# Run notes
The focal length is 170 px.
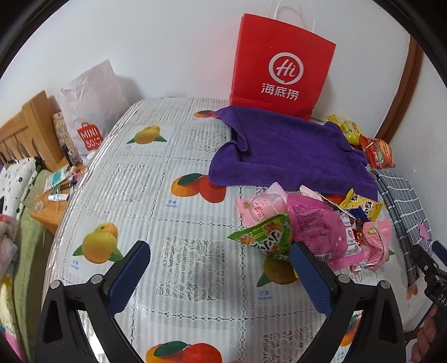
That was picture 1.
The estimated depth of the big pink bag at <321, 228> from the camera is 18.0 centimetres.
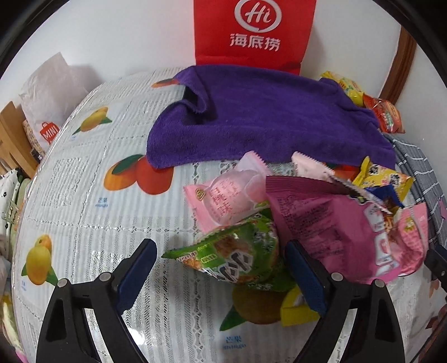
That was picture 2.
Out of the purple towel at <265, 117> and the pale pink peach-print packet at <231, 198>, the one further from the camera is the purple towel.
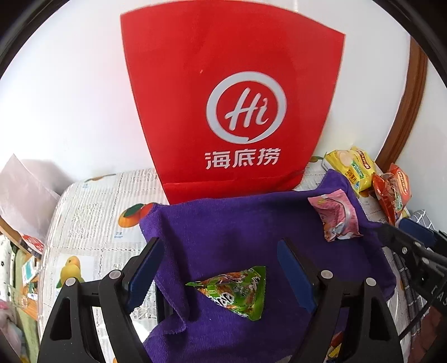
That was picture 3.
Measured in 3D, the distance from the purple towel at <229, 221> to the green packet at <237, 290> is 10.5 centimetres.
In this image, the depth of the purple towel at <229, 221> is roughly 23.8 centimetres.
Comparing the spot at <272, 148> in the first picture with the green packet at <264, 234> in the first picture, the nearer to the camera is the green packet at <264, 234> in the first picture.
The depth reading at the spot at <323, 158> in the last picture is 32.3 centimetres.
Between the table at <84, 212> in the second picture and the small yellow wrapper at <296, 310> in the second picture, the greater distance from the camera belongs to the table.
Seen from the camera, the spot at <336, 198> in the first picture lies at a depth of 27.0 centimetres.
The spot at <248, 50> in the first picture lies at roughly 27.1 centimetres from the camera.
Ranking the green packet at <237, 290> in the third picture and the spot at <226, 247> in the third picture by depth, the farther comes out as the spot at <226, 247> in the third picture.
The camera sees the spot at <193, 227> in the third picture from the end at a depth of 21.8 centimetres.
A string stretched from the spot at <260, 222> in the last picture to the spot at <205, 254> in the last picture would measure 9.2 centimetres.
